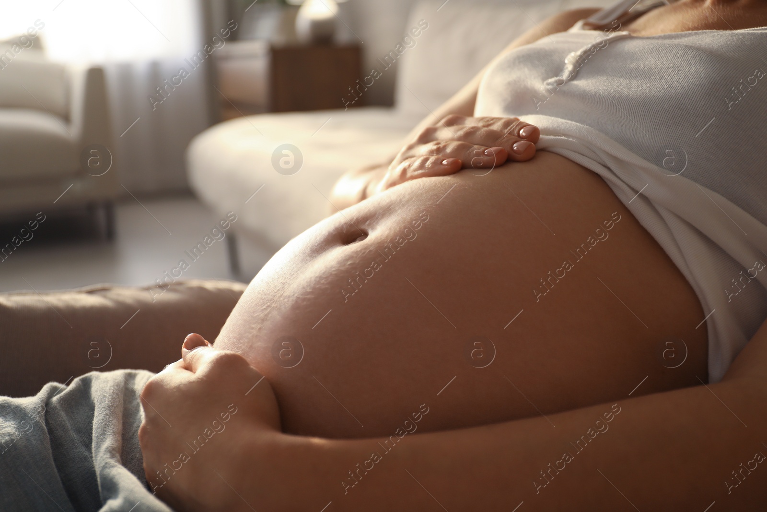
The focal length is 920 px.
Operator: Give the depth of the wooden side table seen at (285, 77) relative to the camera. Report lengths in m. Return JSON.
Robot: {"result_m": 3.23}
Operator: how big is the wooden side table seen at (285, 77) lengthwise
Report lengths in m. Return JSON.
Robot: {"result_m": 0.52}
